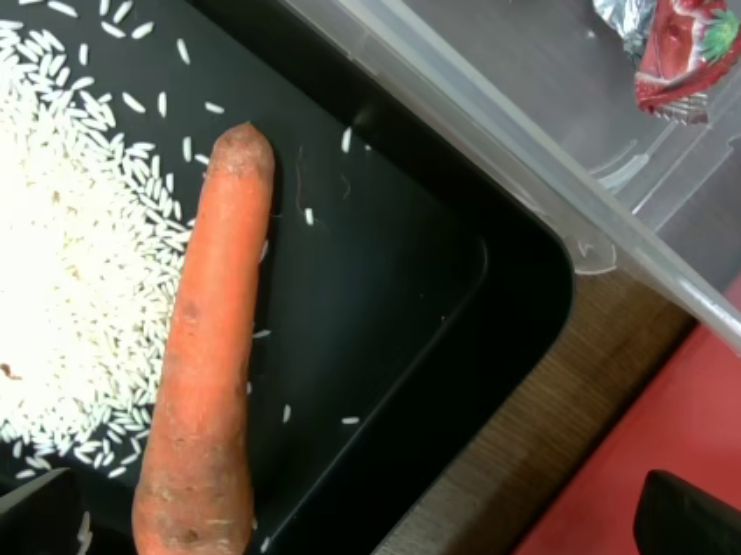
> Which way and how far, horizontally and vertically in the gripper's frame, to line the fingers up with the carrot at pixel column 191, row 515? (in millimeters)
52 mm left; 61 mm down
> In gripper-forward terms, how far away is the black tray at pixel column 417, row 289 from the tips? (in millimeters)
108 mm
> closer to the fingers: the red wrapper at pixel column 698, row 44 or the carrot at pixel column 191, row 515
The carrot
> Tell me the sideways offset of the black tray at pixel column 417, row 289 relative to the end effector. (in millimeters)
18 mm right
